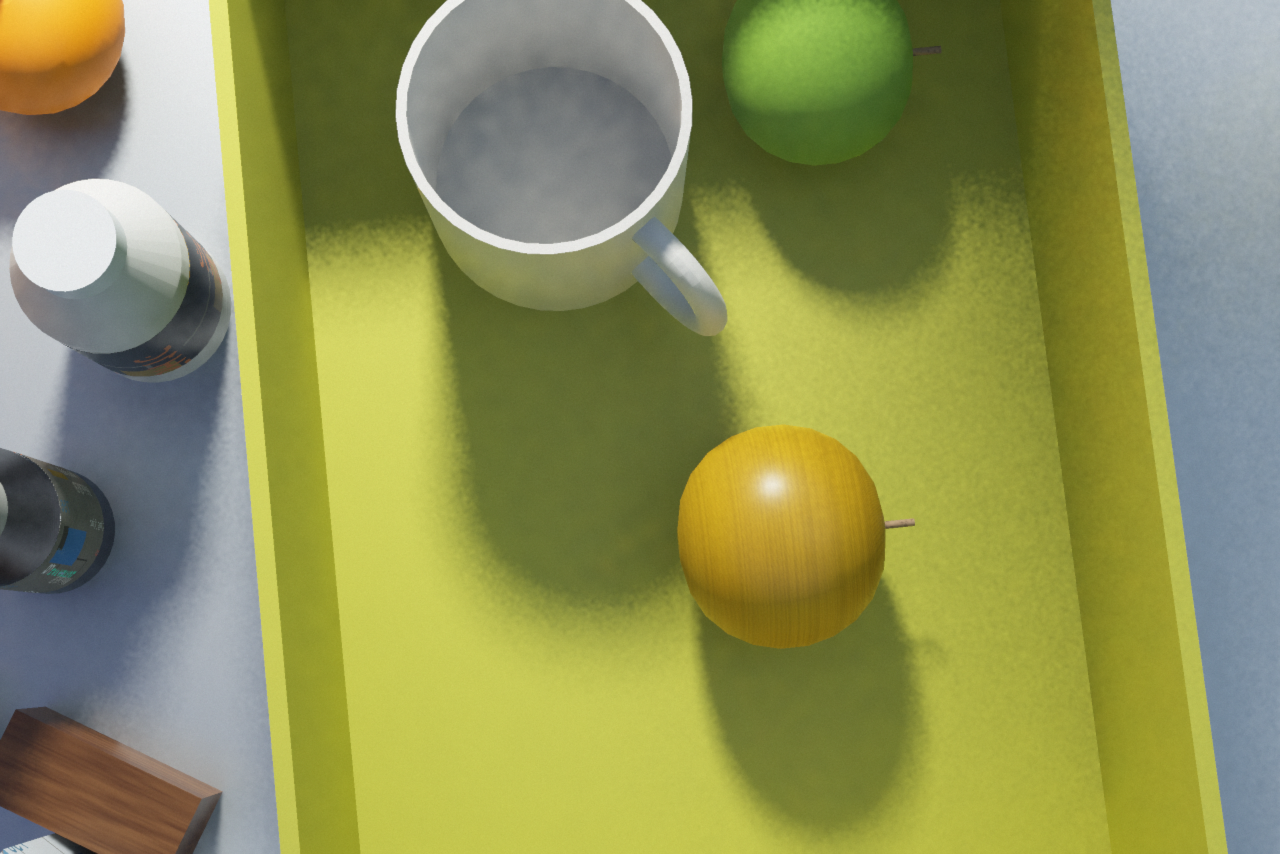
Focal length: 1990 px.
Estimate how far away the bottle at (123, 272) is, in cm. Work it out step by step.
Real size ≈ 5.1 cm
Opposite edges: (77, 351), (162, 209)
Size in the image = √((162 − 77)² + (351 − 209)²) = 165 px
Distance = focal length × real size / size in the image = 1990 × 5.1 / 165 = 61.5 cm
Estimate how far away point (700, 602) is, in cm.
63.0
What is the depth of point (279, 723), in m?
0.55
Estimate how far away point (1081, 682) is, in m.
0.67
